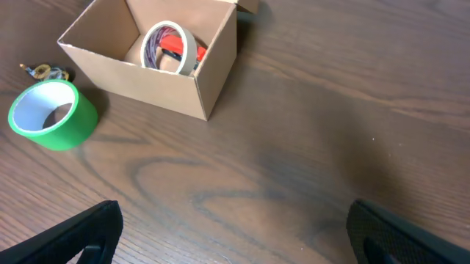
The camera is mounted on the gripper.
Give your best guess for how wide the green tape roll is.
10.0cm
